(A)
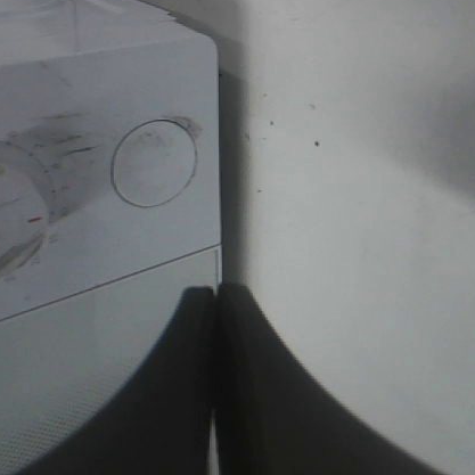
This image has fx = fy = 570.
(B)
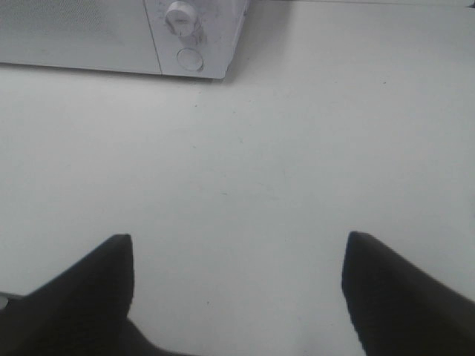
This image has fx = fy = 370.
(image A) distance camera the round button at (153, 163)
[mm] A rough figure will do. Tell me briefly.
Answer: Maybe 213 millimeters.
